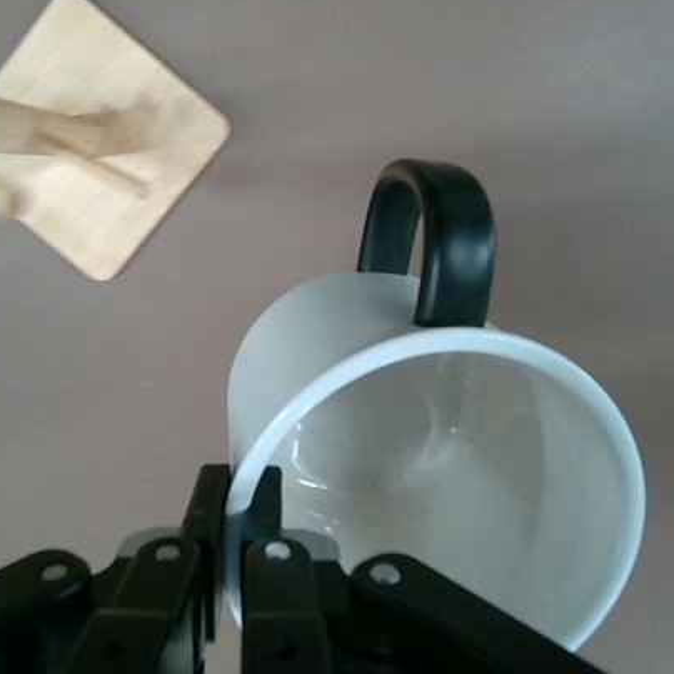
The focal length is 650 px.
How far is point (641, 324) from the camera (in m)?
0.513
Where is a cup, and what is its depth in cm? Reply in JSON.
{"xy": [431, 436], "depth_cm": 21.6}
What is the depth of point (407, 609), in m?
0.101
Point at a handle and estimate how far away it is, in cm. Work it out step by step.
Location: (437, 191)
Endpoints: (416, 323), (443, 164)
Apparent span = sqrt((443 - 416)^2 + (323 - 164)^2) = 161 px
Physical span: about 3.6 cm
Depth = focal length * physical span / apparent span = 650 * 3.6 / 161 = 14.5 cm
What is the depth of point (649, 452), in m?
0.531
